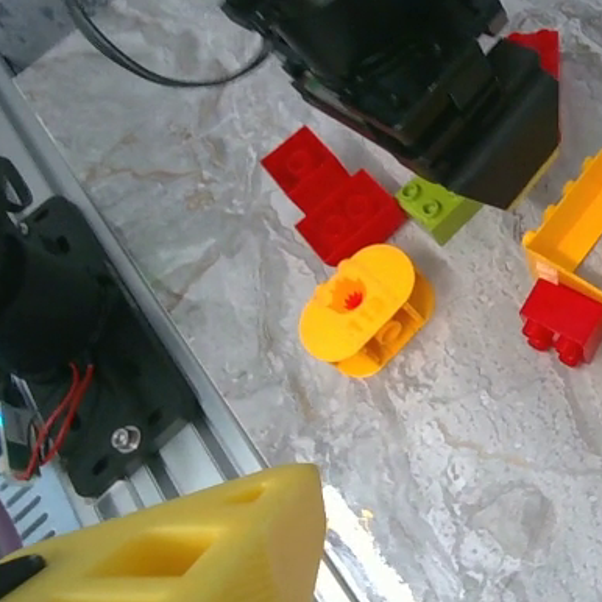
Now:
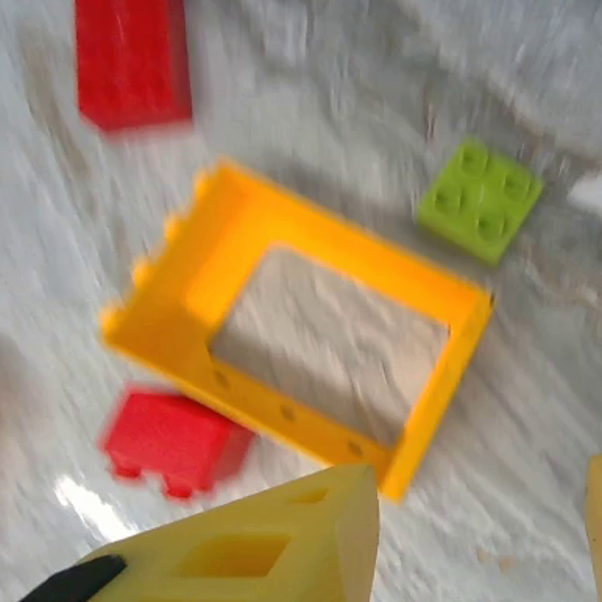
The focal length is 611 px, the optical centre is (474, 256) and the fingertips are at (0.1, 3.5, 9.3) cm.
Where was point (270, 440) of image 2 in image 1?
out of view
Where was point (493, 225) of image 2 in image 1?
out of view
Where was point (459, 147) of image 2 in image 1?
out of view
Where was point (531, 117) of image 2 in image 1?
out of view
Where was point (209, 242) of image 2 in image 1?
[583, 203]
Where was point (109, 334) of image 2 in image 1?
[527, 243]
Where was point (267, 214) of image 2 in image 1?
out of view
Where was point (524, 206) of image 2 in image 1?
out of view
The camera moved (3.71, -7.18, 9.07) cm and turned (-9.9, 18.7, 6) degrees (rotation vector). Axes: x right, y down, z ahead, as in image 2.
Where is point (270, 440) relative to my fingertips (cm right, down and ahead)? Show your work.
Match in image 1: out of view, so can't triangulate
Depth ≈ 19.7 cm
Right of the camera = (x - centre x) · depth / focal length = (270 - 474) · 19.7 / 611 = -6.6 cm
Down from the camera = (y - centre y) · depth / focal length = (440 - 256) · 19.7 / 611 = 5.9 cm
From the fingertips = (right, down, depth) - fingertips = (-6.6, 5.9, 19.7) - (0.1, 3.5, 9.3) = (-6.7, 2.4, 10.4) cm
Between the fingers? no
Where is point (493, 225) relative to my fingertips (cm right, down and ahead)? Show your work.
Match in image 1: out of view, so can't triangulate
Depth ≈ 19.8 cm
Right of the camera = (x - centre x) · depth / focal length = (493 - 474) · 19.8 / 611 = 0.6 cm
Down from the camera = (y - centre y) · depth / focal length = (225 - 256) · 19.8 / 611 = -1.0 cm
From the fingertips = (right, down, depth) - fingertips = (0.6, -1.0, 19.8) - (0.1, 3.5, 9.3) = (0.5, -4.5, 10.5) cm
Between the fingers? no
